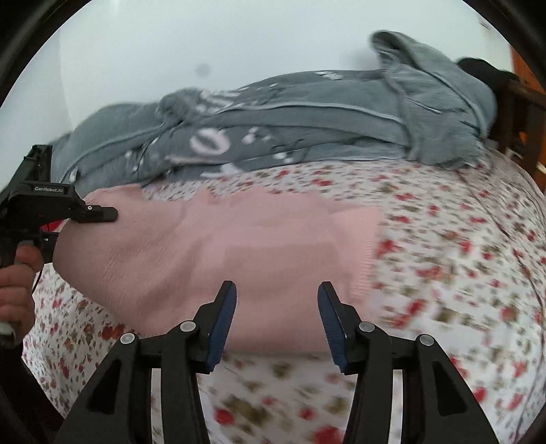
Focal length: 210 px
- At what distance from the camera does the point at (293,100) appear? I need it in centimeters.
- About 39.1 centimeters.
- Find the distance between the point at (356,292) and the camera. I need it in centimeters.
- The depth is 17.9 centimeters.
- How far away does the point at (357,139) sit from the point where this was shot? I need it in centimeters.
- Somewhere near 41.7 centimeters.
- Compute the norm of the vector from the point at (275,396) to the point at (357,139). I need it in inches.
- Close to 18.8 inches.
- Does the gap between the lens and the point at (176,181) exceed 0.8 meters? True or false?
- False.
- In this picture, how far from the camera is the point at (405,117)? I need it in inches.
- Close to 13.7 inches.
